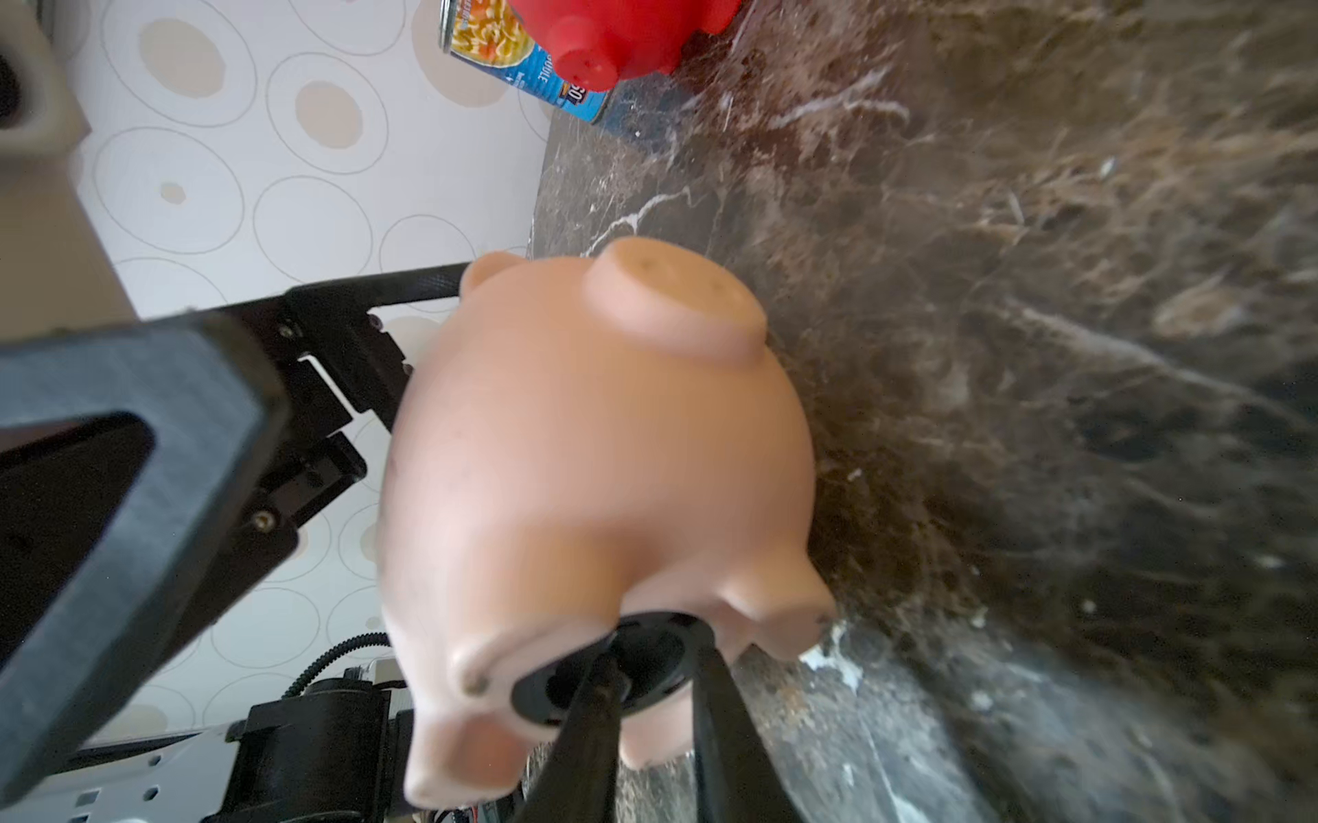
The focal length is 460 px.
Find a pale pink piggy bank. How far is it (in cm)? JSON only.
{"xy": [601, 472], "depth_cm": 7.6}
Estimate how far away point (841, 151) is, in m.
0.133
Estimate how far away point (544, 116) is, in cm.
56.1
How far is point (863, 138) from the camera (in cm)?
12.7
